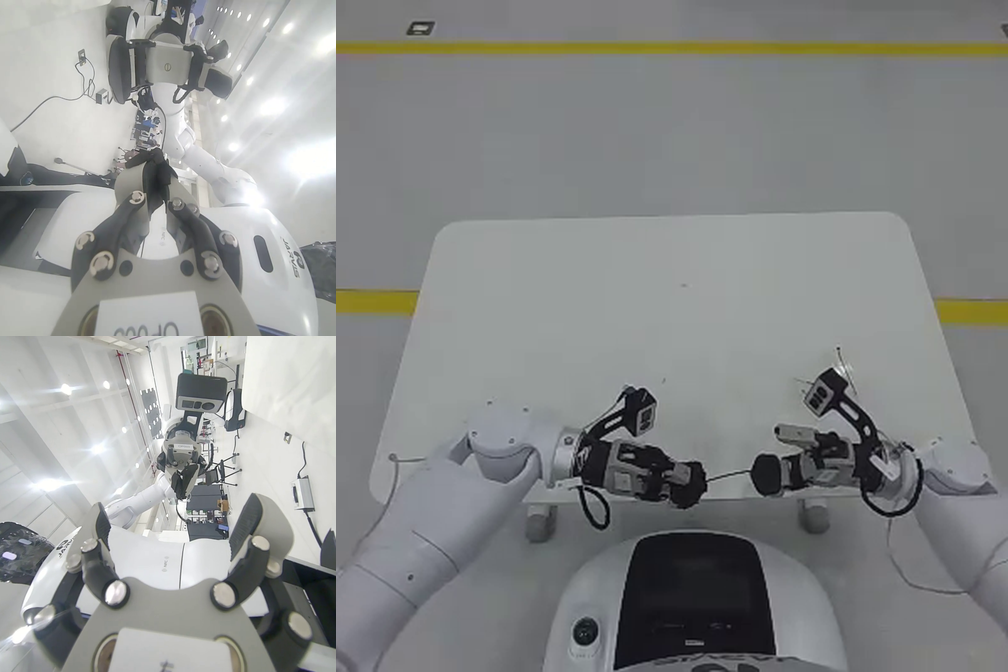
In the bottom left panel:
I want to know how far pixel (117, 392) is from the camera. (Unit: cm)
537
Depth difference? pixel (42, 388) vs. pixel (287, 534). (Unit: cm)
369
the depth at pixel (84, 471)? (Unit: cm)
498
Any idea how far pixel (287, 534) is from pixel (42, 388)? (Unit: cm)
603
I need to know: is pixel (112, 488) nearer the camera than pixel (92, 410) is? Return a boolean.
false
Depth reading at pixel (152, 497)? (Unit: cm)
63
